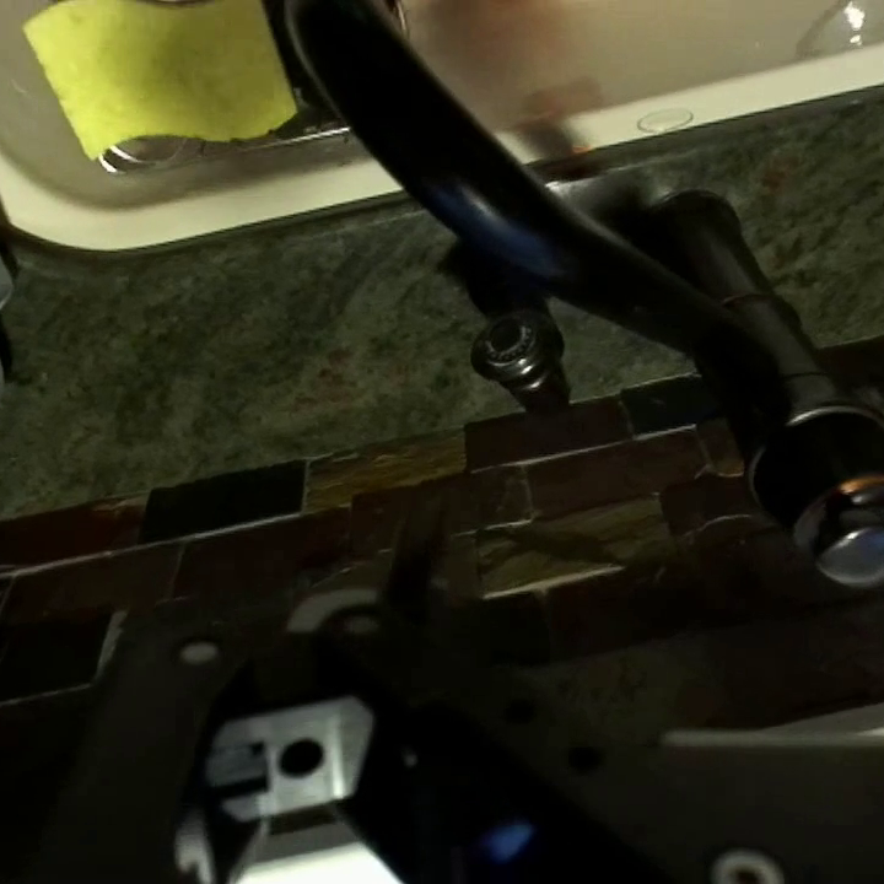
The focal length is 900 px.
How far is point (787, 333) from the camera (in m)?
0.37
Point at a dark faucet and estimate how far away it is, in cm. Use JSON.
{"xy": [691, 296], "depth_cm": 29.2}
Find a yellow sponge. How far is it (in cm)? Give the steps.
Location: (162, 69)
Edge pixels: (50, 82), (278, 54)
Apparent size = √((278 − 50)² + (82 − 54)²) = 230 px
Actual size ≈ 11.5 cm
Distance from the camera = focal length × actual size / apparent size = 900 × 11.5 / 230 = 45.0 cm
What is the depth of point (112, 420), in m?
0.52
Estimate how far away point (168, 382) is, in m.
0.51
